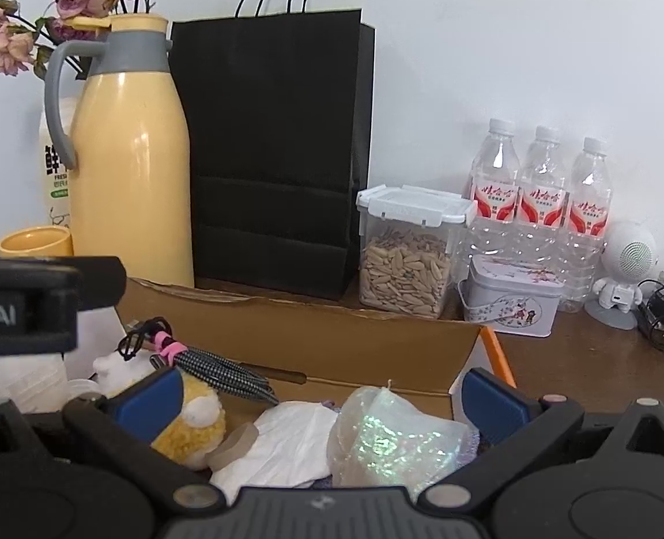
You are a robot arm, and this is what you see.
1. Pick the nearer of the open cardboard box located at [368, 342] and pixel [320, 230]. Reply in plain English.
Checking the open cardboard box located at [368, 342] against pixel [320, 230], the one with less depth is the open cardboard box located at [368, 342].
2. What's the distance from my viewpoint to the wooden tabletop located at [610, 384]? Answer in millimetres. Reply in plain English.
The wooden tabletop located at [610, 384] appears at a camera distance of 350 mm.
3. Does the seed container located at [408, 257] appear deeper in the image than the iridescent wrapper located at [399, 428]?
yes
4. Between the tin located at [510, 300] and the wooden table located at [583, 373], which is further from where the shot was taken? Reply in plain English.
In this photo, of the wooden table located at [583, 373] and the tin located at [510, 300], the more distant one is the tin.
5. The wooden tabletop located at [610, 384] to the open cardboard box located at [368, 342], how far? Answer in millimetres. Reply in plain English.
A straight line from the wooden tabletop located at [610, 384] to the open cardboard box located at [368, 342] would be 258 mm long.
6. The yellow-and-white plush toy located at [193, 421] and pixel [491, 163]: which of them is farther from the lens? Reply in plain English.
Between the yellow-and-white plush toy located at [193, 421] and pixel [491, 163], the object deeper in the scene is pixel [491, 163].
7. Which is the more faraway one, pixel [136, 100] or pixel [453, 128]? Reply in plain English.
Given pixel [136, 100] and pixel [453, 128], the farther one from the lens is pixel [453, 128].
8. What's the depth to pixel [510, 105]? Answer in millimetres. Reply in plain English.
In camera coordinates, pixel [510, 105] has a depth of 484 mm.
